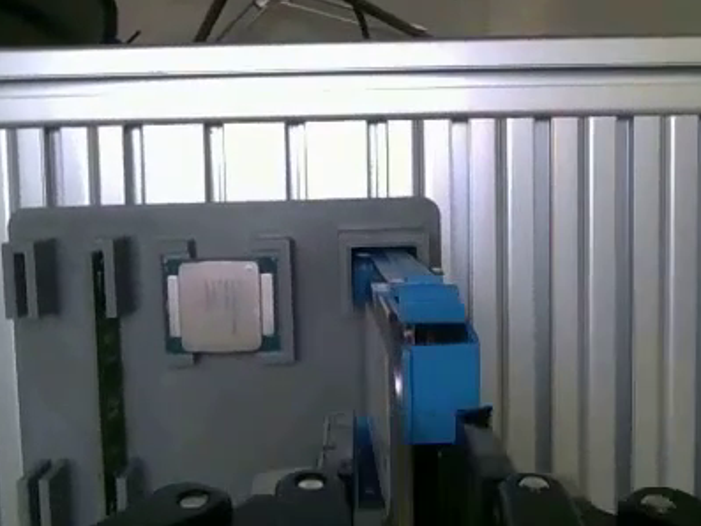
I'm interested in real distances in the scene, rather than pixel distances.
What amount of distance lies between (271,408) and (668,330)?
0.650 feet

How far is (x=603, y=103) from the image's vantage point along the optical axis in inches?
13.21

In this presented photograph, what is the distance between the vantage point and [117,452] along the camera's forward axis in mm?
334

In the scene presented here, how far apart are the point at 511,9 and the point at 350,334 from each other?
0.947 metres

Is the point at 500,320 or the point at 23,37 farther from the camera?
the point at 23,37

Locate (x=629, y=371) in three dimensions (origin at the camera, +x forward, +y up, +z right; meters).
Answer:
(0.346, -0.053, 0.137)

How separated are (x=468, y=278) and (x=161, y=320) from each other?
5.86 inches

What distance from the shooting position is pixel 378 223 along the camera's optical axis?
331mm

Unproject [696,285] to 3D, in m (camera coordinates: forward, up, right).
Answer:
(0.342, -0.011, 0.170)

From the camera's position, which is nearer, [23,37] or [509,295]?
[509,295]

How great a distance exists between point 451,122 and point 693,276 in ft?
0.461

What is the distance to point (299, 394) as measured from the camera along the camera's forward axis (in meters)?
0.339

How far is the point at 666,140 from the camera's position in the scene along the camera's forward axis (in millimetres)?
337

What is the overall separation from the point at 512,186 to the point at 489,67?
0.059 meters

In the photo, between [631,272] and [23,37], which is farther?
[23,37]

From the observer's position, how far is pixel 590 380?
0.346 meters

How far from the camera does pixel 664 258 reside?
342 mm

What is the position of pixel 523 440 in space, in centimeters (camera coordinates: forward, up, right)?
(34.7, -8.7, 8.5)

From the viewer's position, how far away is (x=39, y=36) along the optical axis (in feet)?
3.588

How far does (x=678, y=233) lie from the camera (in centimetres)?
34.0

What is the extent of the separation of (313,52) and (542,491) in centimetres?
26.6
